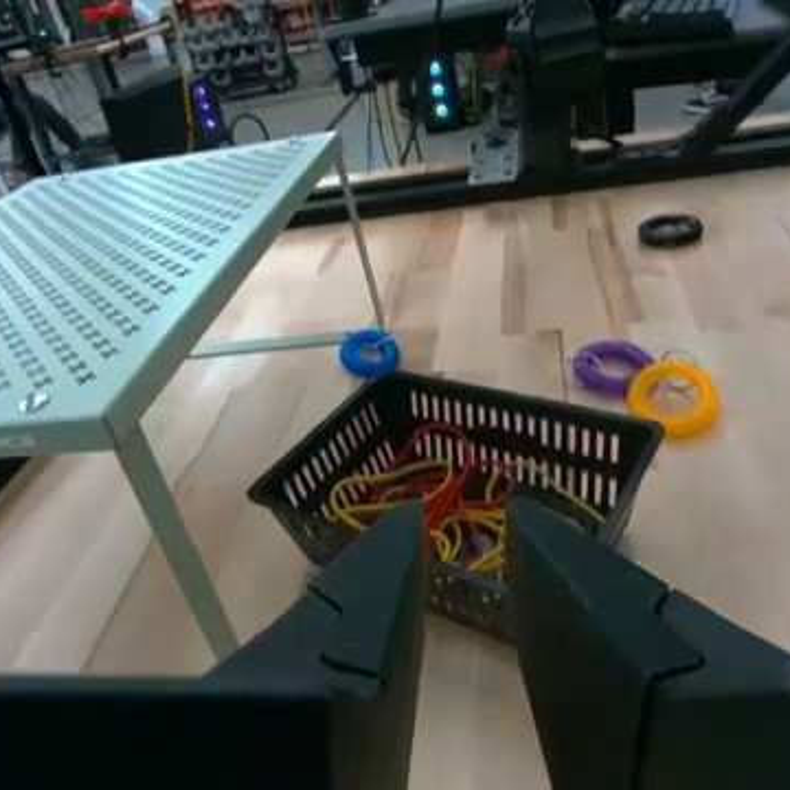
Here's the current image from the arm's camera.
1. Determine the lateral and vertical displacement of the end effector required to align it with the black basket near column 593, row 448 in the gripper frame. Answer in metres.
Move 0.079 m to the right and 0.078 m down.
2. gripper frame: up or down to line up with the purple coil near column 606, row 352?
In the gripper's own frame, pointing straight at the purple coil near column 606, row 352 requires the gripper to move down.
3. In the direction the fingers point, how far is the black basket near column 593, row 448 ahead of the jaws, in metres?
Around 0.207 m forward.
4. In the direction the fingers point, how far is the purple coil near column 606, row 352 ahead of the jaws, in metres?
Around 0.342 m forward.
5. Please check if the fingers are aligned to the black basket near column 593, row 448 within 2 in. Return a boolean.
False
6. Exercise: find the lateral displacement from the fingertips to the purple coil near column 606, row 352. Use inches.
Just about 4.7 in to the right.
